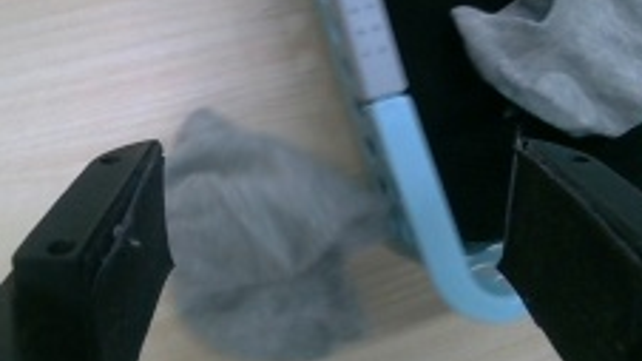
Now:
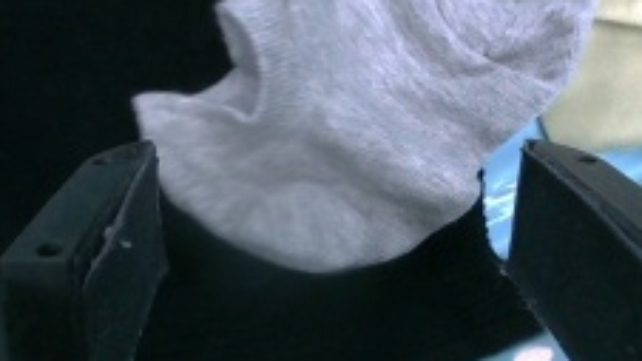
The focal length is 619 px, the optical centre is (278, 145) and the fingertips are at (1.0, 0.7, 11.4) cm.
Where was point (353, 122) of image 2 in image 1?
[594, 42]
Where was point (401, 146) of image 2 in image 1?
[622, 63]
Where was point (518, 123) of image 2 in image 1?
out of view
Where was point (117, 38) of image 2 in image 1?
out of view
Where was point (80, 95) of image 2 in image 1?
[420, 2]
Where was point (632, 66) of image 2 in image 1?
out of view
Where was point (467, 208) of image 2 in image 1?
out of view
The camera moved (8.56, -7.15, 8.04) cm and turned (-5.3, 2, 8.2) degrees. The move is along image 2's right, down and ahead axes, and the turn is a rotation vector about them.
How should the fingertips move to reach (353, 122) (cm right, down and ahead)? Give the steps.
In image 1: (594, 42)
Lens distortion: small
Corrected for the turn = (594, 42) rotated by (5.3, -2, -8.2) degrees = (552, -59)
Disparity in x = 552 − 353 = 199 px
Pixels from centre = 552 − 278 = 274 px
Depth = (focal length × move right − pixels from centre × move ahead) ÷ disparity = (619 × 8.56 − 274 × 8.04) ÷ 199 = (5298.64 − 2202.96) ÷ 199 = 3095.68 ÷ 199 = 15.6 cm
Right of the camera = (x − centre x) × depth ÷ focal length = (353 − 278) × 15.6 ÷ 619 = 1.9 cm
Down from the camera = (y − centre y) × depth ÷ focal length = (122 − 145) × 15.6 ÷ 619 = -0.6 cm
Offset = (right, down, depth) − fingertips = (1.9, -0.6, 15.6) − (1.0, 0.7, 11.4) = (0.9, -1.3, 4.2) cm
Between the fingers? no
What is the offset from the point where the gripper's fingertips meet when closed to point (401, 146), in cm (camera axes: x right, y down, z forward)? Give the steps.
In image 1: (622, 63)
Lens distortion: small
Corrected for the turn = (622, 63) rotated by (5.3, -2, -8.2) degrees = (582, -41)
Disparity in y = -41 − 146 = -187 px
Pixels from centre = -41 − 145 = -186 px
Depth = (focal length × move down − pixels from centre × move ahead) ÷ disparity = (619 × (-7.15) − (-186) × 8.04) ÷ (-187) = (-4425.85 − (-1495.44)) ÷ (-187) = -2930.41 ÷ (-187) = 15.7 cm
Right of the camera = (x − centre x) × depth ÷ focal length = (401 − 278) × 15.7 ÷ 619 = 3.1 cm
Down from the camera = (y − centre y) × depth ÷ focal length = (146 − 145) × 15.7 ÷ 619 = 0.0 cm
Offset = (right, down, depth) − fingertips = (3.1, 0.0, 15.7) − (1.0, 0.7, 11.4) = (2.1, -0.7, 4.3) cm
Between the fingers? no
